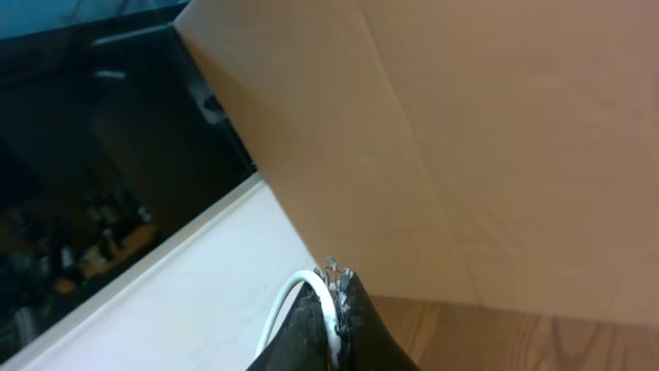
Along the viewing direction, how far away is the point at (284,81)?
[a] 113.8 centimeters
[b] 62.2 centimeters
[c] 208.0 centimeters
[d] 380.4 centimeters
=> [b]
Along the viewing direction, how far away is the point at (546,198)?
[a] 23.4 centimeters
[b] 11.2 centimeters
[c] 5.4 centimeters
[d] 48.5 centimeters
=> [d]
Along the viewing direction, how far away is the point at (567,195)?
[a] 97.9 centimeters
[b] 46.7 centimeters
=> [b]
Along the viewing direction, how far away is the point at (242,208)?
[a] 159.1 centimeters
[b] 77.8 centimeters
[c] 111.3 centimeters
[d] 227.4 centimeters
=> [b]
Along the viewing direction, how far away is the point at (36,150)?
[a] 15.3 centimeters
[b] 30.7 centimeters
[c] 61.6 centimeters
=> [c]
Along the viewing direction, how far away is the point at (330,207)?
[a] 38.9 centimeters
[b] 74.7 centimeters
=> [b]
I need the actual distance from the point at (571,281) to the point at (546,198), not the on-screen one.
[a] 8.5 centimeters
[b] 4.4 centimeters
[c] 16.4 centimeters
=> [c]
